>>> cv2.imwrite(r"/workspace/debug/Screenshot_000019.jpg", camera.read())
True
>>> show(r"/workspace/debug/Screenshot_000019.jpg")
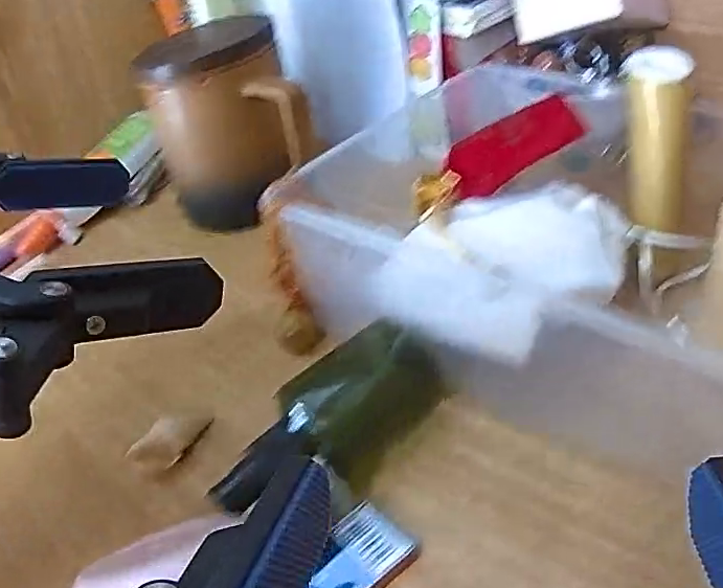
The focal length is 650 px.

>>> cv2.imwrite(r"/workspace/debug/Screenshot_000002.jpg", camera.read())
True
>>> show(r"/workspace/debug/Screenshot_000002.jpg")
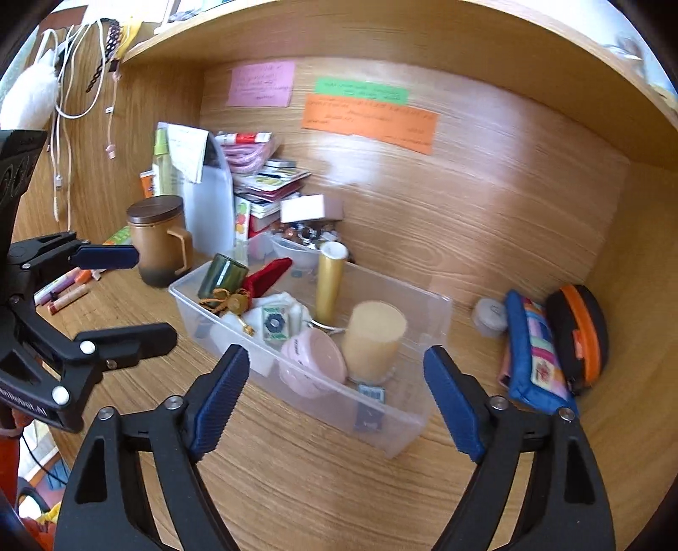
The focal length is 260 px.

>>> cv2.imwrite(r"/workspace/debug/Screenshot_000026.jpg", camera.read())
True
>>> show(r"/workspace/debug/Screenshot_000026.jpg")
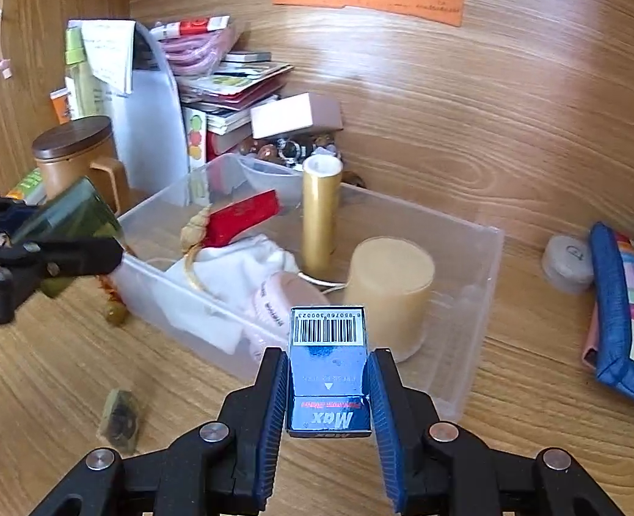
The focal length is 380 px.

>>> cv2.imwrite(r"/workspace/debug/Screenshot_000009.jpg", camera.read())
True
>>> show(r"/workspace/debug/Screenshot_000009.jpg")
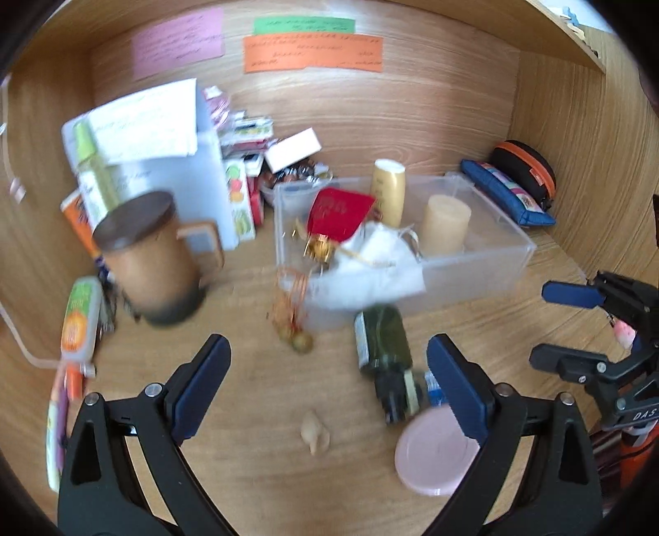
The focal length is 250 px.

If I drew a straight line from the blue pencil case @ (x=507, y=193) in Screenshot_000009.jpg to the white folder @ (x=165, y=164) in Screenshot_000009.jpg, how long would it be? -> 50.2 cm
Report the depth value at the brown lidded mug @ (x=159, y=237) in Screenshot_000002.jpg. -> 28.3 cm
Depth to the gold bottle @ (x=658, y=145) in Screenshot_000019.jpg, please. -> 23.5 cm
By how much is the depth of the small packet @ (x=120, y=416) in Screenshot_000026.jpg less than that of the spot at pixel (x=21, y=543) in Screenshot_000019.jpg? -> 5.6 cm
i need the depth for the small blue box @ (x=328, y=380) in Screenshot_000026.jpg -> 11.7 cm
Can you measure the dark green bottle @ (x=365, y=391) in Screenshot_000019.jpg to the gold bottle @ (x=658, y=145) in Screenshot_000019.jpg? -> 15.0 cm
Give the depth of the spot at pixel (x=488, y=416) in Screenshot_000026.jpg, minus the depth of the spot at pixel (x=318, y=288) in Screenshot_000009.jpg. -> 4.6 cm
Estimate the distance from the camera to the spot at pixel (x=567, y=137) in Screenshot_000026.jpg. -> 29.9 cm
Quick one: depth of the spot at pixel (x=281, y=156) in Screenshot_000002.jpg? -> 41.8 cm
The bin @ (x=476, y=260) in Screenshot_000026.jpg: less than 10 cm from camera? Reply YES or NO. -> NO
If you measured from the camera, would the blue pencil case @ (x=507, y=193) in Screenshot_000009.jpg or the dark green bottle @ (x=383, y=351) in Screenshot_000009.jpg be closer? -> the dark green bottle
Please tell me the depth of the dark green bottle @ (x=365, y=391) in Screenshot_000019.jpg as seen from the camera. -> 22.8 cm
